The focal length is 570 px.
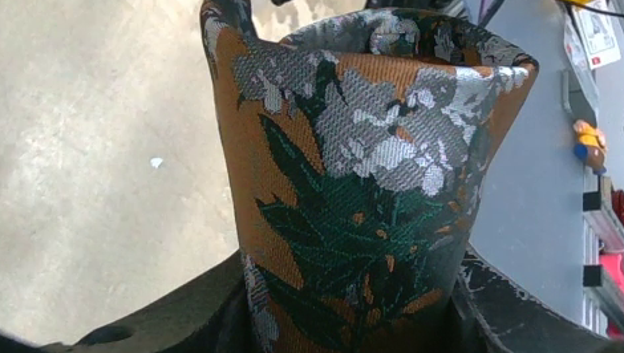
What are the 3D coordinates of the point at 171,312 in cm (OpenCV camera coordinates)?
(-2.0, 2.0, 9.0)

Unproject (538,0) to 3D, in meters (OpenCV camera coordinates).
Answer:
(0.319, -0.248, 0.754)

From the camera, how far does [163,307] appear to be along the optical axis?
0.09m

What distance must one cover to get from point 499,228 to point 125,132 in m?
0.39

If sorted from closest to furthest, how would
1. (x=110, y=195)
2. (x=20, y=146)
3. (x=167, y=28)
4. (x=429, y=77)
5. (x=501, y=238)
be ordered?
(x=429, y=77) < (x=20, y=146) < (x=110, y=195) < (x=167, y=28) < (x=501, y=238)

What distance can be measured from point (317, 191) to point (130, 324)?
32 millimetres

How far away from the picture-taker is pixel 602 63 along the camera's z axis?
35.53 inches

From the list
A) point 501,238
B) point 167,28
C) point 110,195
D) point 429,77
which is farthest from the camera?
point 501,238

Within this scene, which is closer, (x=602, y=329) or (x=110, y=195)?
(x=110, y=195)

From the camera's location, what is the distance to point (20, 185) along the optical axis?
229 millimetres

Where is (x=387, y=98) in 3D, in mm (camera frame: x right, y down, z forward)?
(10, -10, 74)

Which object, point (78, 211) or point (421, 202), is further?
point (78, 211)

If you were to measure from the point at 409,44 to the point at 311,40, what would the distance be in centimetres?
2.1

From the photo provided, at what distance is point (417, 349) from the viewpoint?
0.309 feet

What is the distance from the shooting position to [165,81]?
0.28 m

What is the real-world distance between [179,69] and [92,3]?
50mm

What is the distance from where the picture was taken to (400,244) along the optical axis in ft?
0.27

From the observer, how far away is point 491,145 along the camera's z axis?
85 mm

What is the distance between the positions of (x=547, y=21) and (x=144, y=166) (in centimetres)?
69.2

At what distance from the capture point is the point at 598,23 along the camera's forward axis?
0.87 m

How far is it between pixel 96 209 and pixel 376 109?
201 mm

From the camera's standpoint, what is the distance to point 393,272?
0.279 ft

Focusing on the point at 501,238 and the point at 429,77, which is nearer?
the point at 429,77
